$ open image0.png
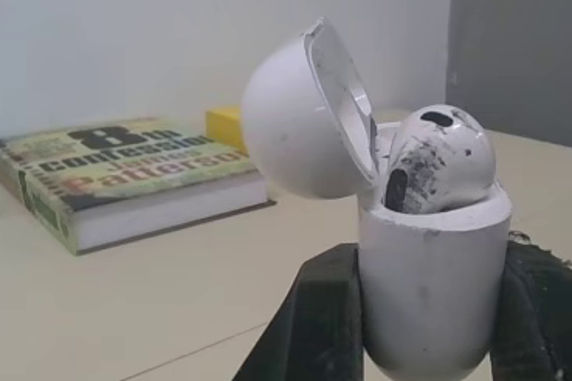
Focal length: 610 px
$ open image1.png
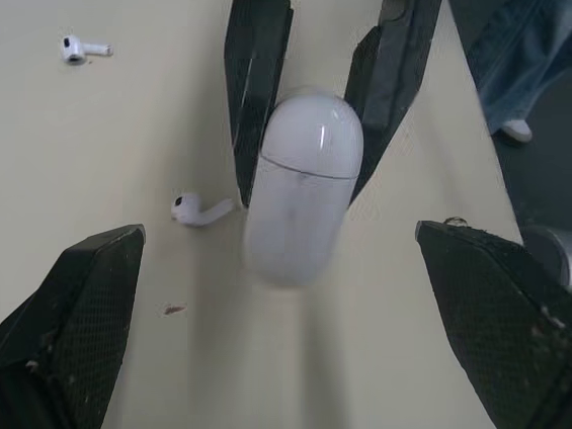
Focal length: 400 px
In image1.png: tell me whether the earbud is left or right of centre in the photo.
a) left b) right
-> a) left
